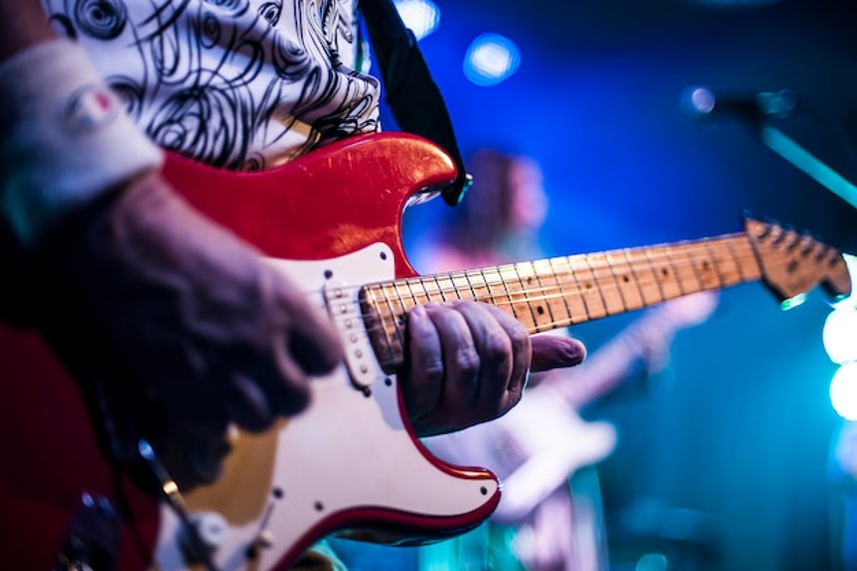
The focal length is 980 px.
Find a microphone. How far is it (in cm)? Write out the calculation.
Location: (738, 104)
Edges: (682, 103), (796, 104)
Size in the image = √((796 − 682)² + (104 − 103)²) = 114 px
True size ≈ 16.0 cm
Distance from the camera = focal length × true size / size in the image = 980 × 16.0 / 114 = 137.5 cm
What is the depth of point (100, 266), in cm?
63.1
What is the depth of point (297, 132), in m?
0.836
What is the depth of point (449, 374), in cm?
80.6
